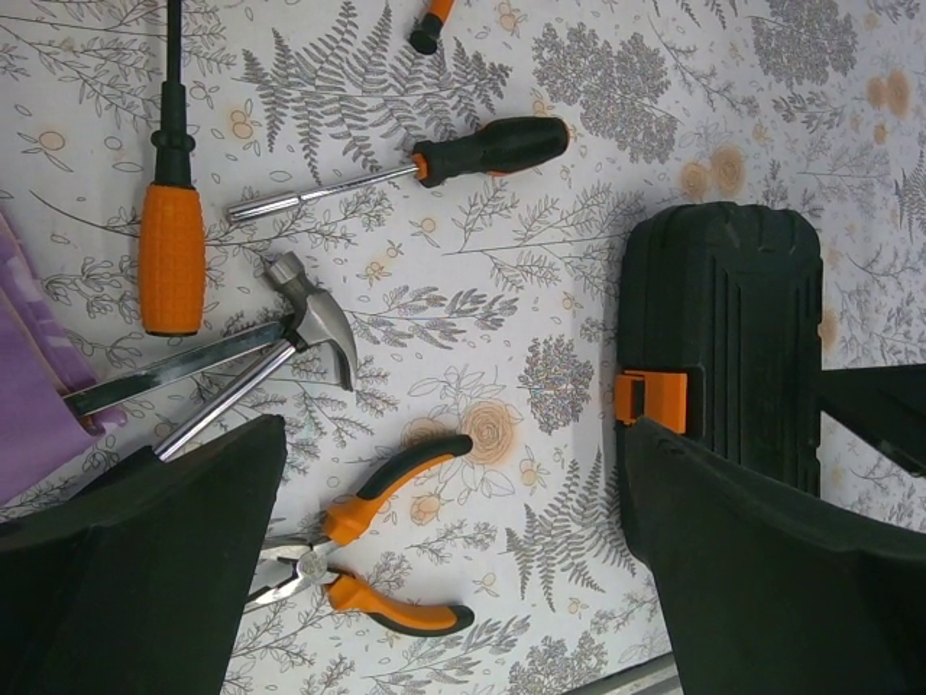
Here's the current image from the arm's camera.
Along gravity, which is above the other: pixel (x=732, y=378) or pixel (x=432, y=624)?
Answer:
pixel (x=732, y=378)
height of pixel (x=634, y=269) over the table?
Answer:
21 millimetres
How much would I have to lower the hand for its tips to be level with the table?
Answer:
160 millimetres
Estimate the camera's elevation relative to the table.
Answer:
293 millimetres
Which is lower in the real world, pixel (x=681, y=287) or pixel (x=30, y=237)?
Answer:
pixel (x=30, y=237)
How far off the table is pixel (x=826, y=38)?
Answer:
0 millimetres
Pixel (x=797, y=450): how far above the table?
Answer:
66 millimetres
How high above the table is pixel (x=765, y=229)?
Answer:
67 millimetres
